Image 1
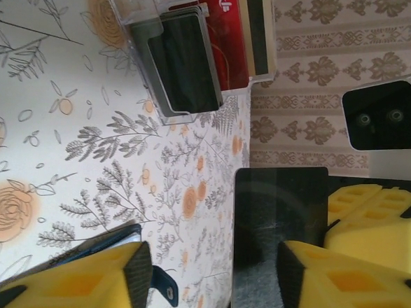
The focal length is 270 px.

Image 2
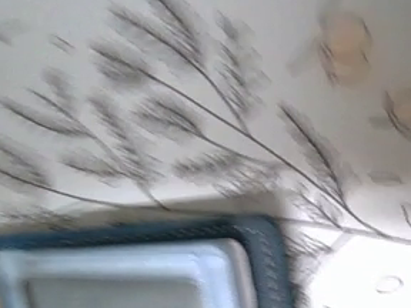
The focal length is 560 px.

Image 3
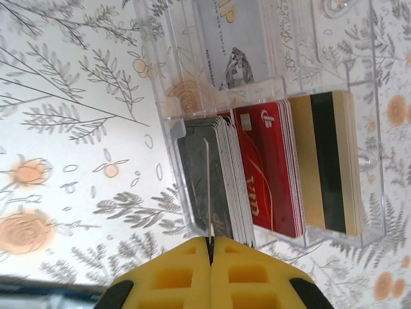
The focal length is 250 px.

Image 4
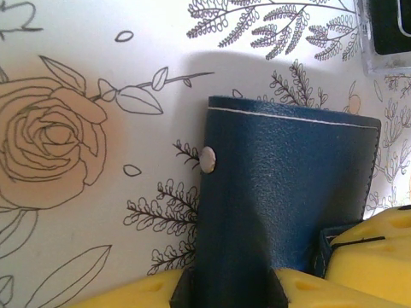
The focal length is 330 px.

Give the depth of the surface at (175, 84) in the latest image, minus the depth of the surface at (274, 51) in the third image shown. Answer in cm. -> -5.3 centimetres
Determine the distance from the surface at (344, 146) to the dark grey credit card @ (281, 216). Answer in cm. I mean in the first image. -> Approximately 61.4 centimetres
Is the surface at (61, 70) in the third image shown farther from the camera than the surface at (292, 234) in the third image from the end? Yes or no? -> Yes
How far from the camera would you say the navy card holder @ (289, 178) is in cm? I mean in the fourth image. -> Approximately 8.9 centimetres
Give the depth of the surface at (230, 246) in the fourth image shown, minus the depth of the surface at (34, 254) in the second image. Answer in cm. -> -6.7 centimetres
